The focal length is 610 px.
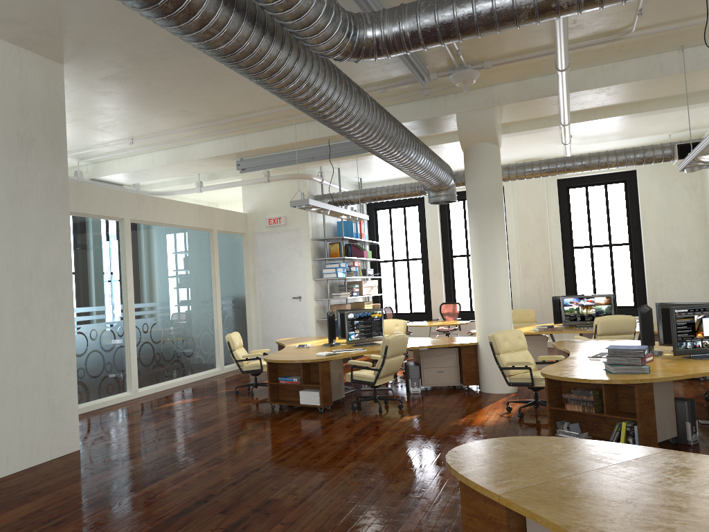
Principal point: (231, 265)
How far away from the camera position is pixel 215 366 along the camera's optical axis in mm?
12804

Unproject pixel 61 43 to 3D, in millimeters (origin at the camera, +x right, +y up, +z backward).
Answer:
(-1826, 2375, -6572)

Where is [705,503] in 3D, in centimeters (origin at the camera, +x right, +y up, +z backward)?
(190, -96, -247)

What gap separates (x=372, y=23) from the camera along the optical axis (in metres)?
4.45

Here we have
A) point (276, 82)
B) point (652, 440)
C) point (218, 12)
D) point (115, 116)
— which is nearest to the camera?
point (218, 12)

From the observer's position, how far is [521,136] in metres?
12.0

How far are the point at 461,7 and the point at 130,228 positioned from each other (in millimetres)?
7231

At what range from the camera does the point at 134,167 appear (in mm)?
11912

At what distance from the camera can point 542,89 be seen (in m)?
8.49

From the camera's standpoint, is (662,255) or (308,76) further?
(662,255)

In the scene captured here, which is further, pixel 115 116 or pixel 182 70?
pixel 115 116

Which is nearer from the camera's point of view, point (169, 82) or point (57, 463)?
point (57, 463)

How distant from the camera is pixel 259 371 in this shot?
984 centimetres

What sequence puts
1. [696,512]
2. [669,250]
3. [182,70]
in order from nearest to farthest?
[696,512] < [182,70] < [669,250]

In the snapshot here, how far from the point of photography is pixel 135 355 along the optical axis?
10.4m

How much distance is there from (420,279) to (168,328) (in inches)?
518

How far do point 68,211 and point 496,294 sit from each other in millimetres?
6174

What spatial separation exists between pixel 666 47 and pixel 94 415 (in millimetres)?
9003

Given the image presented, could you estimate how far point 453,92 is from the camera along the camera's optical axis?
355 inches

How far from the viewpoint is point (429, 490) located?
4.97m

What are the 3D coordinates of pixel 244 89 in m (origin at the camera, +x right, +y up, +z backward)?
(0.17, 2.40, -8.38)

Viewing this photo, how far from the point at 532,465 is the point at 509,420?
4.58 m

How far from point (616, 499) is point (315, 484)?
9.85ft
